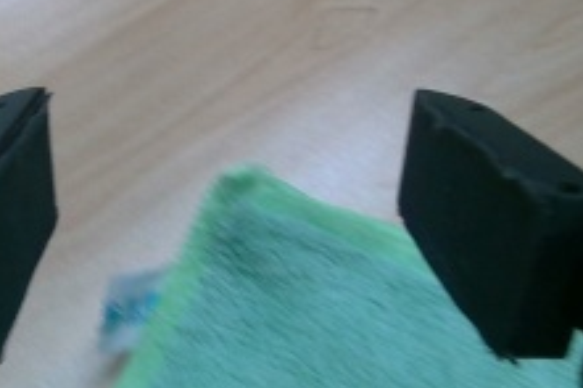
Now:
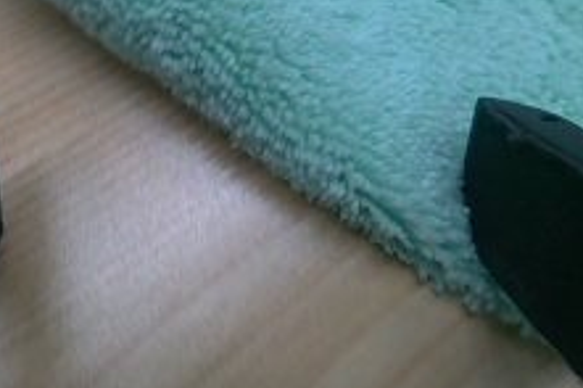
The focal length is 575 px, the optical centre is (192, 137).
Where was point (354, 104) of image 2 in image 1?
out of view
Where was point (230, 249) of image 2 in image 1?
out of view
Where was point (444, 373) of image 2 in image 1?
out of view
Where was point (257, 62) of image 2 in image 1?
out of view
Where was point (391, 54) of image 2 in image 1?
out of view
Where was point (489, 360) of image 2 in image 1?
out of view
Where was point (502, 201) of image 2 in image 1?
on the gripper
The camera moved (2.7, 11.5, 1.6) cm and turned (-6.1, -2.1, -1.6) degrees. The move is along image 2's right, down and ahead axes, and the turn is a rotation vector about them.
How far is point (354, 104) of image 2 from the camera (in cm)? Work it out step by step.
In image 1: out of view, so can't triangulate
Estimated depth ≈ 9.4 cm
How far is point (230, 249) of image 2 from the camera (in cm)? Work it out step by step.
In image 1: out of view, so can't triangulate
Estimated depth ≈ 10.2 cm
